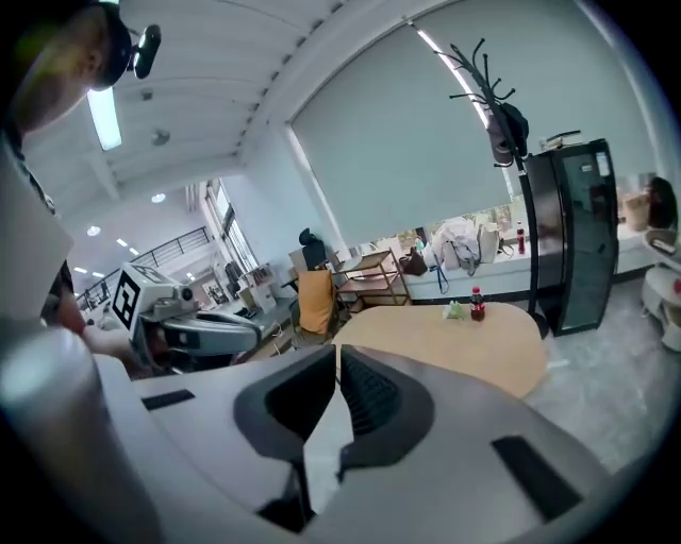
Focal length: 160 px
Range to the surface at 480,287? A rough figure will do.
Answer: 107 centimeters, roughly.
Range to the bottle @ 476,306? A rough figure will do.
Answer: 55 centimeters, roughly.
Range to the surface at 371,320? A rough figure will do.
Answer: 95 centimeters, roughly.
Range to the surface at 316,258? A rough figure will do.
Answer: 183 centimeters, roughly.
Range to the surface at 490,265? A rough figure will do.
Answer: 96 centimeters, roughly.
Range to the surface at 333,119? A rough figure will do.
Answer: 131 centimeters, roughly.
